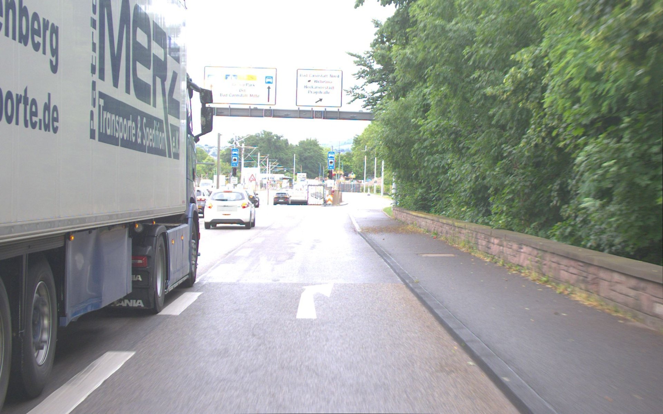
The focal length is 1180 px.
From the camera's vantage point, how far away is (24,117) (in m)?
7.26

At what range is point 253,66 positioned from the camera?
66.9 metres

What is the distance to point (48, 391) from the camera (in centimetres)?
872

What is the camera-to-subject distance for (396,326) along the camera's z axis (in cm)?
1308

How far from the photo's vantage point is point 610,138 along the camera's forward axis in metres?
16.1

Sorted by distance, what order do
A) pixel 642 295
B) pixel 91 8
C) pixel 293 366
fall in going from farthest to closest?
pixel 642 295 > pixel 293 366 > pixel 91 8

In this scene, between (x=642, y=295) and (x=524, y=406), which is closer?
(x=524, y=406)

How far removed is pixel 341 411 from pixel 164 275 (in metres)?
5.99

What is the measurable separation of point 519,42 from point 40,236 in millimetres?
18486

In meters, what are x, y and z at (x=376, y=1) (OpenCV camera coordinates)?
(1.59, -6.75, 39.80)

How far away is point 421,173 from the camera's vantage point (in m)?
46.5

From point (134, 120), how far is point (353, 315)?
3.97 meters

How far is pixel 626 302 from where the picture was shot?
13449mm

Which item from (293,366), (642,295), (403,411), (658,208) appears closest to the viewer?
(403,411)

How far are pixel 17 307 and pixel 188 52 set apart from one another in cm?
795

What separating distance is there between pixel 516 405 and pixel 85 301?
357 cm

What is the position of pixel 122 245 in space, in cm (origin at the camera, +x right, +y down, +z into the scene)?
(-194, 40, 1114)

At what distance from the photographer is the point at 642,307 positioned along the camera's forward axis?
12740mm

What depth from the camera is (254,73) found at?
66.9 meters

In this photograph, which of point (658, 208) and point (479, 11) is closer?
point (658, 208)

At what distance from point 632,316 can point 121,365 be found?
602cm

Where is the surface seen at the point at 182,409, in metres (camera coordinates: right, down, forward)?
(-1.00, 1.40, 8.04)
